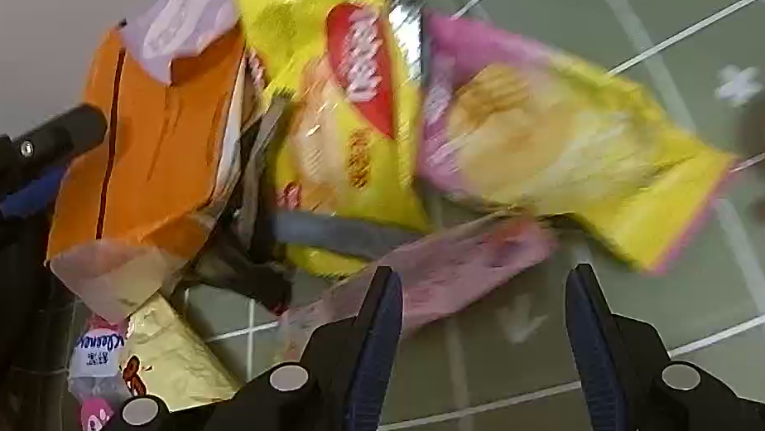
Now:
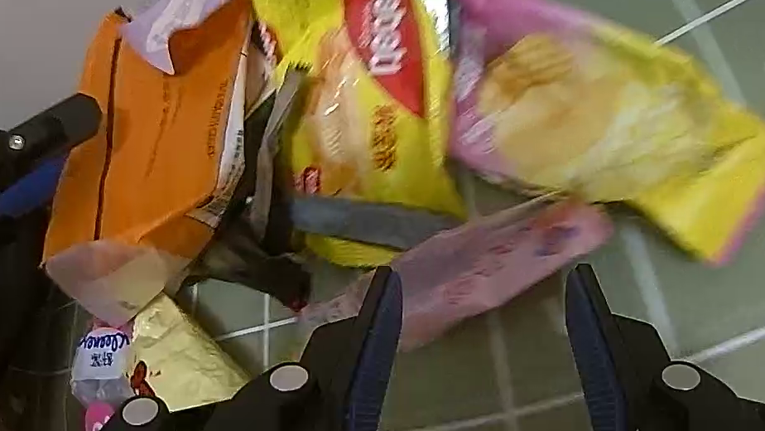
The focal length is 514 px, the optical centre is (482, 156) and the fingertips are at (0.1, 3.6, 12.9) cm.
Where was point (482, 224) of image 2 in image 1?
[443, 237]
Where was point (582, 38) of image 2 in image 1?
[540, 68]
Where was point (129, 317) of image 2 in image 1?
[126, 315]
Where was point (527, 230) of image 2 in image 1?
[482, 243]
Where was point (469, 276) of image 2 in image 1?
[427, 285]
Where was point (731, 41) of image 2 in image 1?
[682, 71]
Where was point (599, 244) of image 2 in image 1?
[544, 258]
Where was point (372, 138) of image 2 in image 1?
[348, 158]
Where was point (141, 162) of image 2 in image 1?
[142, 167]
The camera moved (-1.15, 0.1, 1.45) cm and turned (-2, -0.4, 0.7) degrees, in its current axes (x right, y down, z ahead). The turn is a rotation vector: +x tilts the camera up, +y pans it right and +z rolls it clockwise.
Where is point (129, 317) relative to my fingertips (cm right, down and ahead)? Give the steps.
Same point in image 1: (126, 315)
Lens distortion: too large to triangulate
Depth ≈ 17.6 cm
Right of the camera ≈ -15.3 cm
Down from the camera ≈ 7.0 cm
From the fingertips = (right, down, depth) − fingertips = (-15.3, 7.0, 17.6) − (0.1, 3.6, 12.9) = (-15.4, 3.4, 4.7) cm
Is that point where the fingertips would close? no
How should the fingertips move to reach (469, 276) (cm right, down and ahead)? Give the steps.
Same point in image 1: (427, 285)
Lens distortion: small
Without the rotation = (427, 285) rotated by (2, 0.4, -0.7) degrees = (433, 267)
Parallax in x = 433 − 469 = -36 px
Pixels from centre = 433 − 482 = -49 px
Depth = (focal length × move right − pixels from centre × move ahead) / parallax = (514 × (-1.15) − (-49) × 1.45) / (-36) = (-591.1 − (-71.05)) / (-36) = -520.05 / (-36) = 14.4 cm
Right of the camera = (x − centre x) × depth / focal length = (469 − 482) × 14.4 / 514 = -0.4 cm
Down from the camera = (y − centre y) × depth / focal length = (276 − 156) × 14.4 / 514 = 3.4 cm
From the fingertips = (right, down, depth) − fingertips = (-0.4, 3.4, 14.4) − (0.1, 3.6, 12.9) = (-0.5, -0.2, 1.5) cm
Is that point where the fingertips would close? maybe
